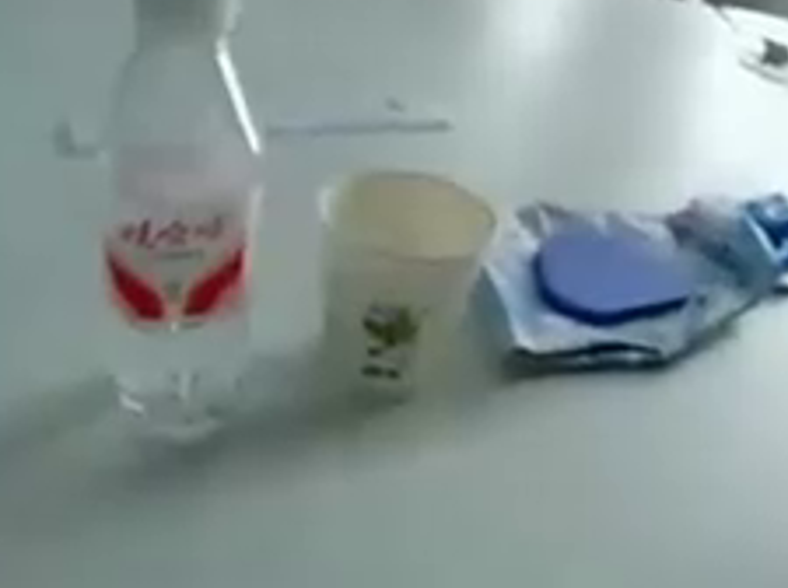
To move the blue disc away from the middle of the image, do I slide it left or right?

Right

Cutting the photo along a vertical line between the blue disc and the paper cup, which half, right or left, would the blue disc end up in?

Right

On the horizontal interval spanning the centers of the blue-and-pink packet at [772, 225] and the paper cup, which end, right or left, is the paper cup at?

Left

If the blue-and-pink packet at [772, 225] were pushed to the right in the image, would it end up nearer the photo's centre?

No

